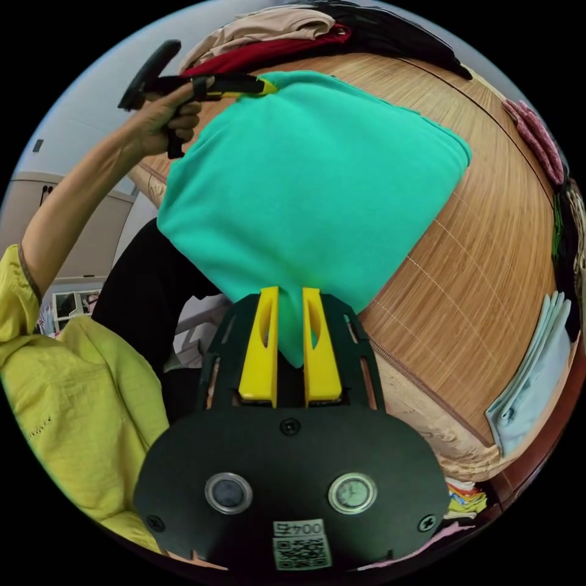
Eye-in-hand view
Q: Of pixel (204, 333) and pixel (219, 220), is the latter farther from the camera? True or false?
A: False
Q: Of pixel (289, 251) and pixel (202, 304), is the latter farther from the camera? True or false?
A: True
Q: Of pixel (433, 247) and pixel (163, 370), is the latter farther from the camera? True or false?
A: True
Q: Please report the distance between the lens and pixel (196, 362). [centimeters]
A: 102.8
